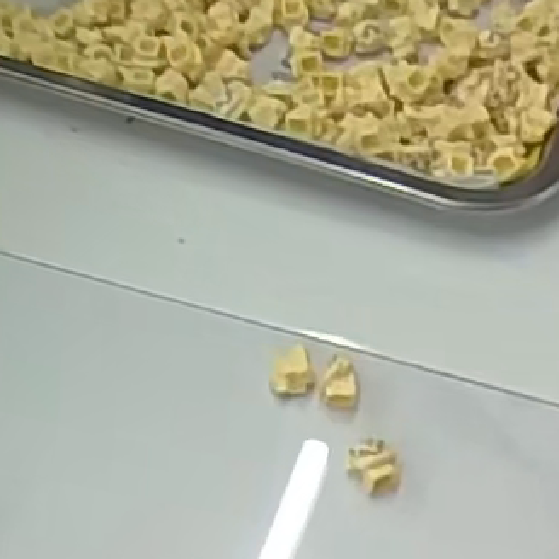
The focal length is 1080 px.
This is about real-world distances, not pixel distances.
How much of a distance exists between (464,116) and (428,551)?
18.6 cm

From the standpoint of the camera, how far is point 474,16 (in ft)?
1.712

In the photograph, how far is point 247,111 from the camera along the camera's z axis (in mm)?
442

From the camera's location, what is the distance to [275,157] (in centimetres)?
42.6

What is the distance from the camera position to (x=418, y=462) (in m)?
0.350

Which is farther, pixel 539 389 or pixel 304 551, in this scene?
pixel 539 389

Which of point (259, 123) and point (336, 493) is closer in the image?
point (336, 493)

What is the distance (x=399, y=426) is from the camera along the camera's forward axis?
14.12 inches

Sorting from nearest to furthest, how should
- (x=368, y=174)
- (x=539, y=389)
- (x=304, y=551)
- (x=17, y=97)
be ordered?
(x=304, y=551)
(x=539, y=389)
(x=368, y=174)
(x=17, y=97)

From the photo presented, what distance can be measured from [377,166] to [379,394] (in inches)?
4.00

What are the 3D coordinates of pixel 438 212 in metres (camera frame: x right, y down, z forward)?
(0.062, -0.026, 0.422)

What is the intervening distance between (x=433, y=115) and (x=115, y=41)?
0.150m

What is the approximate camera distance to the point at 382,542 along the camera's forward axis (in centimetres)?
33.3

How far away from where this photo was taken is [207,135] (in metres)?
0.435

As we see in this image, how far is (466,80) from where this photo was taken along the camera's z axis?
467 mm

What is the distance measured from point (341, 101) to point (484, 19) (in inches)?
4.14

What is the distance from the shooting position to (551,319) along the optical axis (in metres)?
0.391

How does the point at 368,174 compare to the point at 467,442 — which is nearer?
the point at 467,442

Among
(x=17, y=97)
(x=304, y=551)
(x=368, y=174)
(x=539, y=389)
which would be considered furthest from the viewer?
(x=17, y=97)

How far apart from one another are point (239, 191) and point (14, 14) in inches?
5.92

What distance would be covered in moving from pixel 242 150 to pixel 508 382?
0.139 m

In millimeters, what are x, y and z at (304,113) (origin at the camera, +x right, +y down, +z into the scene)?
(10, -67, 438)

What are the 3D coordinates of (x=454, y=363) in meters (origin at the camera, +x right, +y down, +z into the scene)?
(0.062, 0.030, 0.384)
